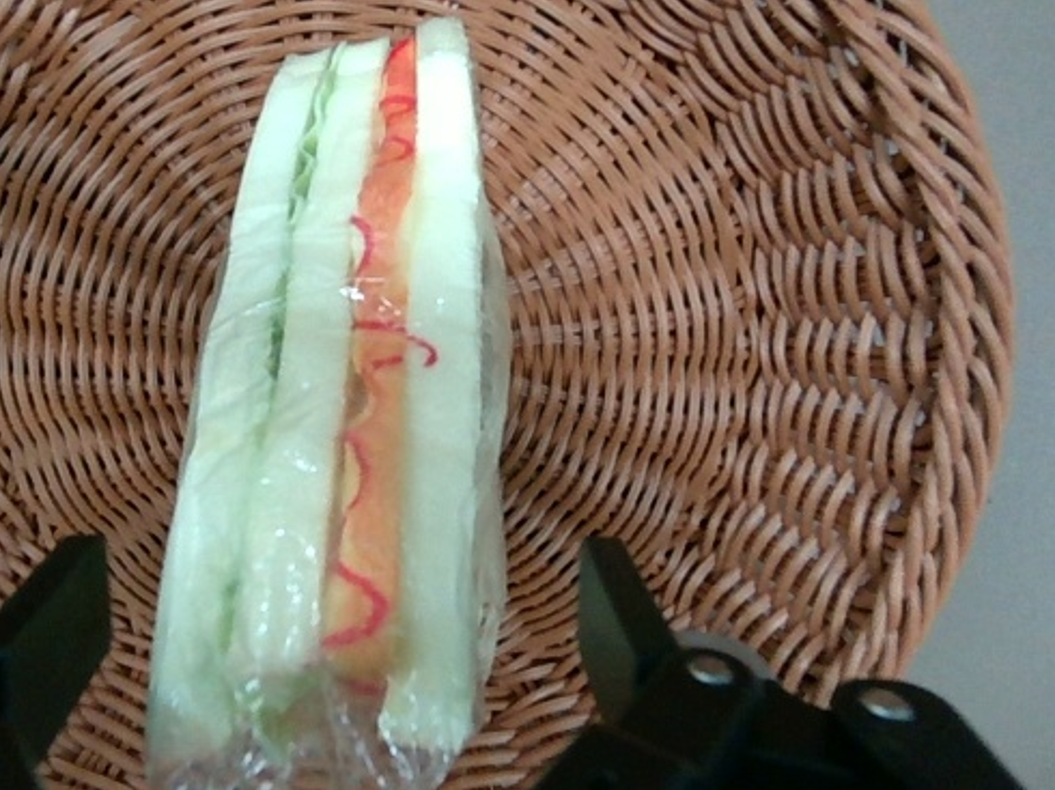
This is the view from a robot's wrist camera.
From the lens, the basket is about 21.9cm away.
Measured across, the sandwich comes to 5.3cm.
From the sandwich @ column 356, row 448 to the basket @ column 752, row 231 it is 13.7cm.
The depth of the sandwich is 13.2cm.
